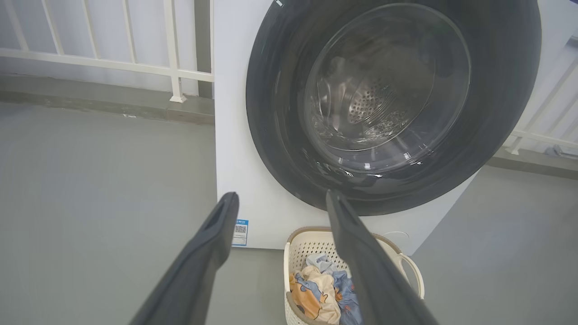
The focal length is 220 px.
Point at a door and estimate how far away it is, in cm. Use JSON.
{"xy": [271, 135], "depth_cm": 38.3}
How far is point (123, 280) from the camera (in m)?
0.49
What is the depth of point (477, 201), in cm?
102.0
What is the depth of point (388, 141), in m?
0.48
